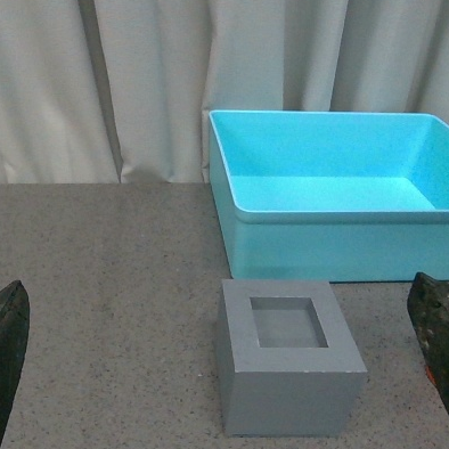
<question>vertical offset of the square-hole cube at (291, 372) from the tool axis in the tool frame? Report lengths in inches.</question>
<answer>down: 7.1in</answer>
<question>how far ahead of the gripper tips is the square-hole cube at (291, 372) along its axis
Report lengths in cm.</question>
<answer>13.0cm</answer>
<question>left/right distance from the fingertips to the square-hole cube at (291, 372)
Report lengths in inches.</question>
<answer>right: 2.8in</answer>
